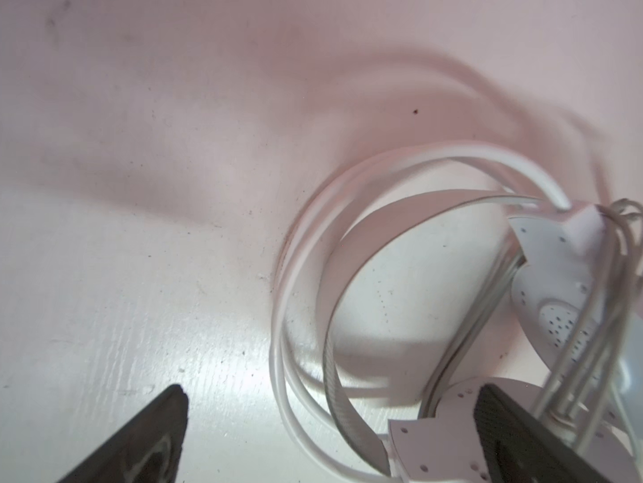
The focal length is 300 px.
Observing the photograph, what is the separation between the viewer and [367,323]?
0.608 feet

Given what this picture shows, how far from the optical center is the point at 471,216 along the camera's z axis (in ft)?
0.616

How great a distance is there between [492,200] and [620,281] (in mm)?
66

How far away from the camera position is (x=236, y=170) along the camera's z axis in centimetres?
14.1

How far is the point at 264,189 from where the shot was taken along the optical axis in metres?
0.147

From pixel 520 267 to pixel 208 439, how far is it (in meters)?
0.217

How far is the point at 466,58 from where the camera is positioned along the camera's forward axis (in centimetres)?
16.0

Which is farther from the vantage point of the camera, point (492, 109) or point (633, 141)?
point (633, 141)

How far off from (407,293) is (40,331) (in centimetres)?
18.5

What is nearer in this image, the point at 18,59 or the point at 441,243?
the point at 18,59

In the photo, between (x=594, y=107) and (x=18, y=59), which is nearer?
(x=18, y=59)

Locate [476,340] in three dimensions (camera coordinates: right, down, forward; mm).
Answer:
(114, 68, 218)

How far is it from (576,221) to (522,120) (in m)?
0.077

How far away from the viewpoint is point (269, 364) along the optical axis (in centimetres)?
16.7

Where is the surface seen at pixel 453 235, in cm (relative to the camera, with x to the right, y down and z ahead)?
(8.5, -0.4, 18.7)

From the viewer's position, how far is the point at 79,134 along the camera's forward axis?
4.77 inches

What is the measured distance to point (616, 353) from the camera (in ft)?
0.416
